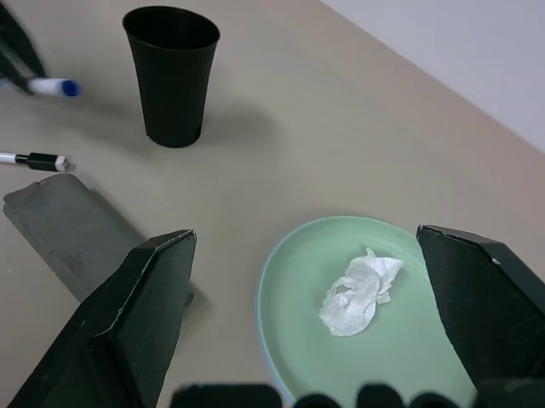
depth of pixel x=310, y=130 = 43.1 cm
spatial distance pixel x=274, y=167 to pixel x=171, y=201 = 12.1 cm
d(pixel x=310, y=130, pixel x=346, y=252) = 18.8 cm
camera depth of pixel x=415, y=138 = 47.2 cm
